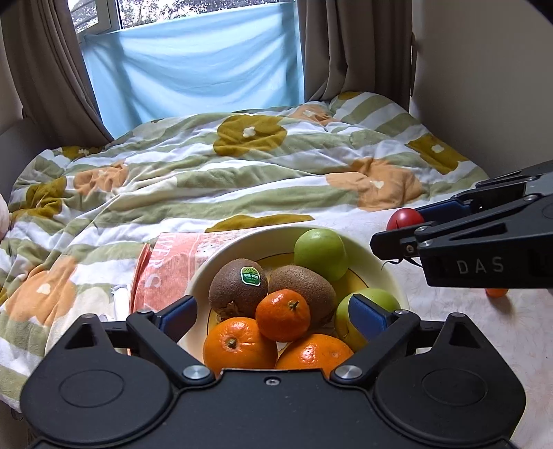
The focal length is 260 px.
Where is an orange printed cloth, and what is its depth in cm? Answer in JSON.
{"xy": [169, 266], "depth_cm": 28.6}
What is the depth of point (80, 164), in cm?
84.3
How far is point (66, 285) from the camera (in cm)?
49.4
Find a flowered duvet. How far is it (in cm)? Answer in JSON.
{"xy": [241, 165], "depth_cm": 73.8}
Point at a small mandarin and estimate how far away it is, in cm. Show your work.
Pixel: (283, 315)
Endpoints: (257, 325), (309, 307)
Size in pixels = sqrt((309 - 257)**2 + (325 - 307)**2) = 55 px
True size ~ 3.8 cm
Distance from the camera = focal length * true size / size in pixels = 260 * 3.8 / 55 = 18.0 cm
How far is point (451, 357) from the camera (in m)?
0.06
